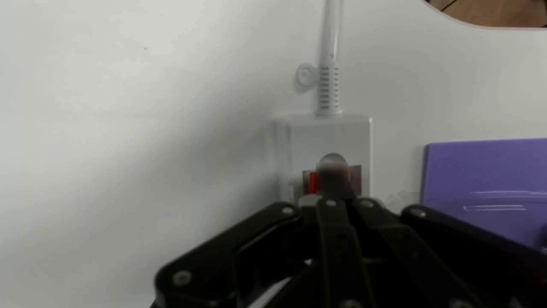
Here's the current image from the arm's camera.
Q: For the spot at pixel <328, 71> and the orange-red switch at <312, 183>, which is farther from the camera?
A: the spot at pixel <328, 71>
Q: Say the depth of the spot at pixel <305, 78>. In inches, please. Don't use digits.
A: eight inches
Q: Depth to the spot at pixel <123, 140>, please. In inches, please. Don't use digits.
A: seven inches
